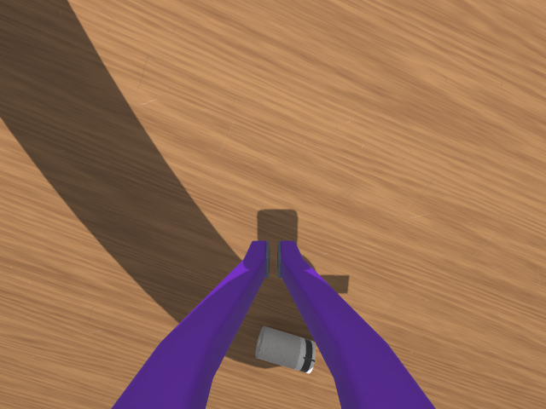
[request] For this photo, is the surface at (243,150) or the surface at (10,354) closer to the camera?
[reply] The surface at (243,150)
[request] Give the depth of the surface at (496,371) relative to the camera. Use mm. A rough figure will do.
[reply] 221 mm
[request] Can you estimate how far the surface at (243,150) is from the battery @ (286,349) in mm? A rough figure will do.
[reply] 174 mm
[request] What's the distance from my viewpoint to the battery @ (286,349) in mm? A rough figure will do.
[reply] 193 mm
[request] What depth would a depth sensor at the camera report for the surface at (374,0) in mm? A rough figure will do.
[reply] 143 mm
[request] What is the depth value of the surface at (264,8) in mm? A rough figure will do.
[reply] 146 mm
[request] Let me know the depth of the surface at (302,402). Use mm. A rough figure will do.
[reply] 240 mm
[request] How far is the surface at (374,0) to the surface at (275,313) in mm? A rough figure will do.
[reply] 254 mm
